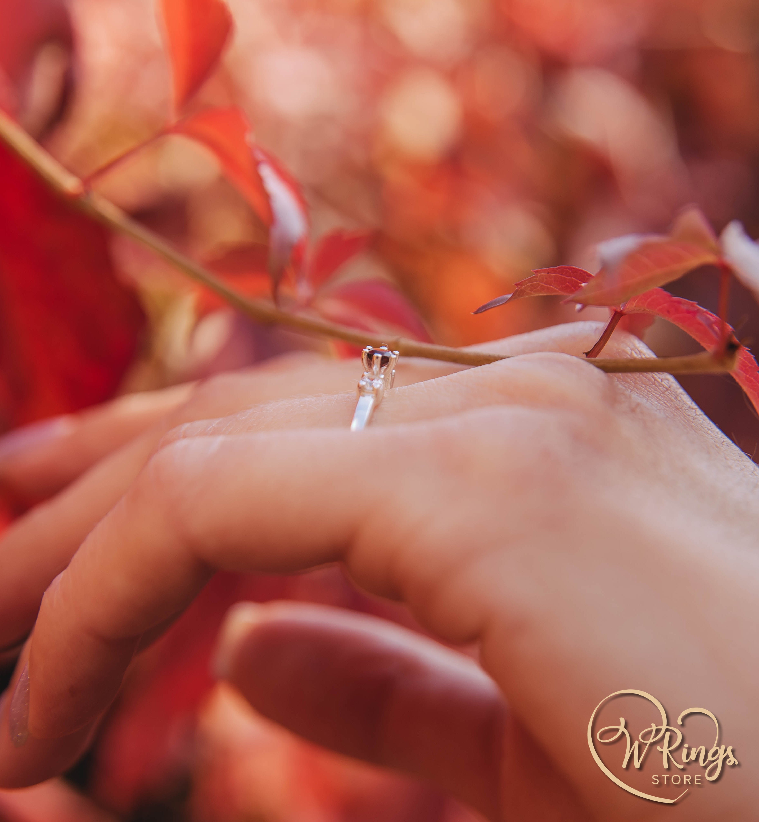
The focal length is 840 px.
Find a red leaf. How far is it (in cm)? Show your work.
Location: (644, 270)
Edges: (572, 297), (703, 246)
Apparent span = sqrt((703 - 572)**2 + (297 - 246)**2) = 141 px
Real span ~ 2.3 cm
Depth = focal length * real span / apparent span = 840 * 2.3 / 141 = 13.7 cm
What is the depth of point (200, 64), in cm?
19.9
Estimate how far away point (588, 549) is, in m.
0.13
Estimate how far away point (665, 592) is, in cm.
12.8
